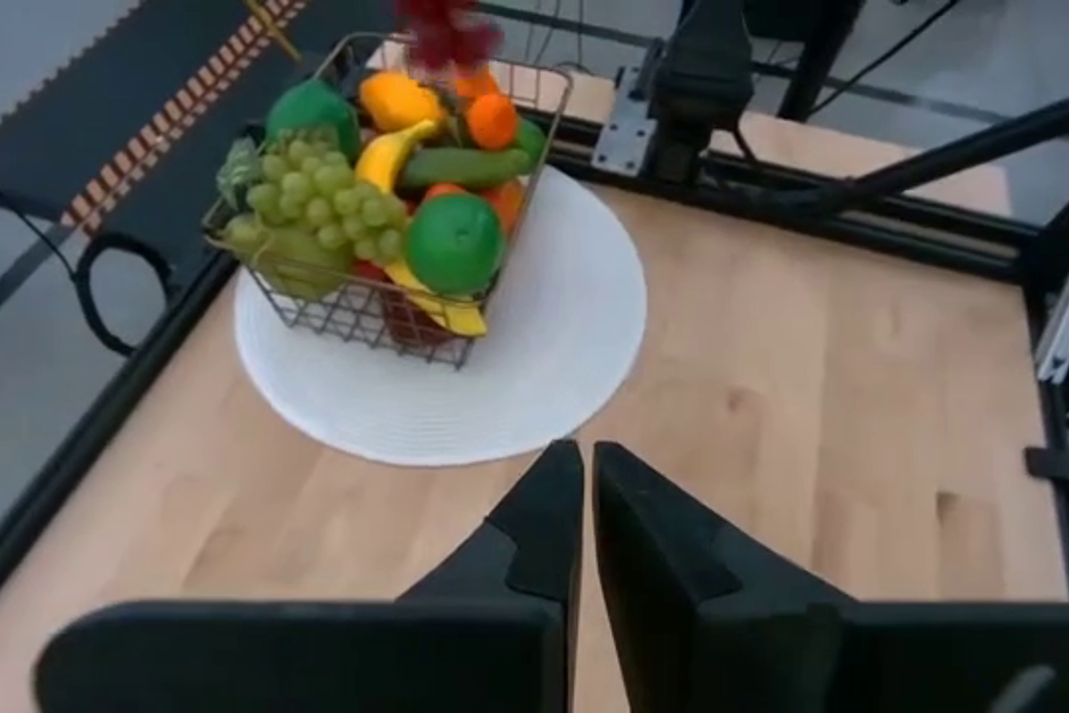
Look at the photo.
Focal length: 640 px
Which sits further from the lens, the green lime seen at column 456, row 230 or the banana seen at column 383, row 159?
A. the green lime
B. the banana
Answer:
B.
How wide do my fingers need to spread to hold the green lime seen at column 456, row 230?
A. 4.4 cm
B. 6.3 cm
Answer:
B.
